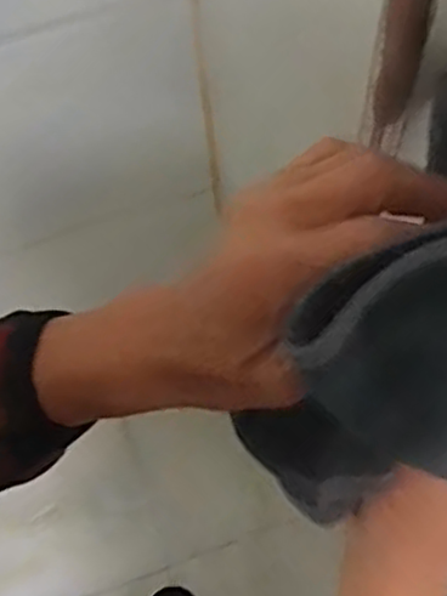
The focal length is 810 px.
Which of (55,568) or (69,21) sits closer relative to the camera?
(69,21)

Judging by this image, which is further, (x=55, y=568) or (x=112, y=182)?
(x=55, y=568)

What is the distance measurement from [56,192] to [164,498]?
0.609 meters

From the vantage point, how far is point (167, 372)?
0.292 m

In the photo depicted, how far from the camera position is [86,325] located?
0.327 meters

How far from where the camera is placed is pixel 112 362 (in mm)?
305

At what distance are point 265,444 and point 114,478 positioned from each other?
932mm

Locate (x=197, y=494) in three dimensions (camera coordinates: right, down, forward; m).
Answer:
(-0.036, 0.286, 1.219)

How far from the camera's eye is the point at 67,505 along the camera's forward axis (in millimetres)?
1220

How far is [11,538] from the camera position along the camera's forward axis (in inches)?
47.49

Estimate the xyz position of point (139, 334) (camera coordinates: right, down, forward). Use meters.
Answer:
(-0.030, 0.013, 0.299)

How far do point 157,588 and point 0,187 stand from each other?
0.699 metres

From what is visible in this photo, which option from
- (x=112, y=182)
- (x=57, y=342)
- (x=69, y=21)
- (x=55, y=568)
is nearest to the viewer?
(x=57, y=342)

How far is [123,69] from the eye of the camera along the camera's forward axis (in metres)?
0.624

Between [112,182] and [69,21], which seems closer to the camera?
[69,21]

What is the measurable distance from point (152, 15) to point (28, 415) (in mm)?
348

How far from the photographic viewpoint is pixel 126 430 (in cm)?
122.4

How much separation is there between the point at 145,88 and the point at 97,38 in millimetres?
75

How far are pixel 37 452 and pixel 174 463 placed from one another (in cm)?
89.3

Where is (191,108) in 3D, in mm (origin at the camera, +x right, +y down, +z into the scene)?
(-27, -160, 684)

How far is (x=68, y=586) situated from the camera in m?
1.205

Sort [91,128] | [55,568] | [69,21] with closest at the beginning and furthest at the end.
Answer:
[69,21] < [91,128] < [55,568]

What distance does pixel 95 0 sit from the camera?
1.787 ft
